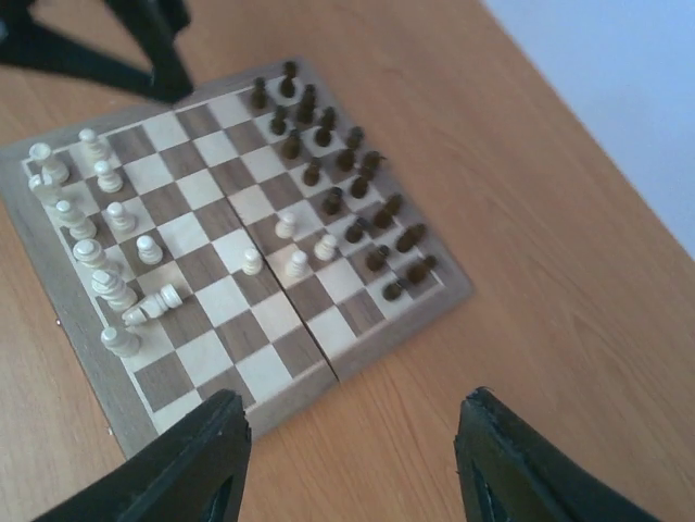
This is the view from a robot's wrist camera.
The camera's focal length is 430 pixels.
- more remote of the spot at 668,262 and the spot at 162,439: The spot at 668,262.
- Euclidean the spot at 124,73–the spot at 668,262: 54.6 centimeters.
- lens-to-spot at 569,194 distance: 47.3 centimeters.
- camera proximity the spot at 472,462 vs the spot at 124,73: The spot at 472,462.
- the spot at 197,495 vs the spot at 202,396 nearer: The spot at 197,495.
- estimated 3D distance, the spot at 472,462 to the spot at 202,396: 24.6 centimeters.
